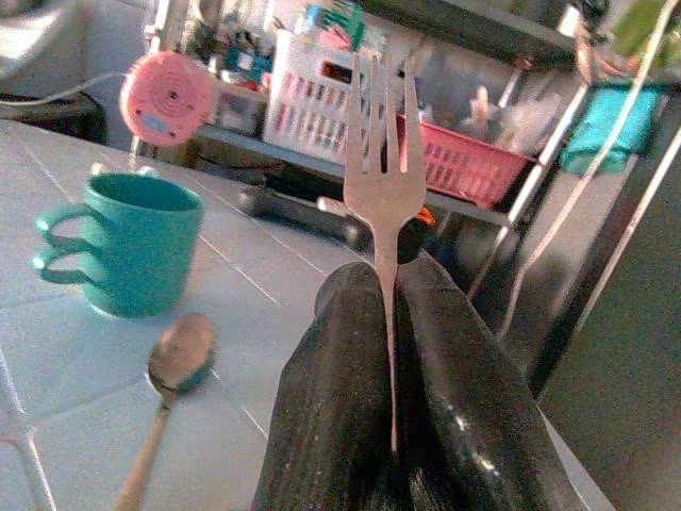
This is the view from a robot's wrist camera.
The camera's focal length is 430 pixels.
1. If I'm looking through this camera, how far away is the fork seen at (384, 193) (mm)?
The fork seen at (384, 193) sits about 115 mm away.
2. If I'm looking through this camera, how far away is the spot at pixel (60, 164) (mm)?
The spot at pixel (60, 164) sits about 591 mm away.
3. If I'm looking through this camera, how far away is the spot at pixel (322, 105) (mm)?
The spot at pixel (322, 105) sits about 757 mm away.
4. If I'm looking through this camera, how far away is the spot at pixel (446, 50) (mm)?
The spot at pixel (446, 50) sits about 1083 mm away.
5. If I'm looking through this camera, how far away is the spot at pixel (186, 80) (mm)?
The spot at pixel (186, 80) sits about 704 mm away.
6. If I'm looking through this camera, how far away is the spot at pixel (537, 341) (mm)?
The spot at pixel (537, 341) sits about 772 mm away.
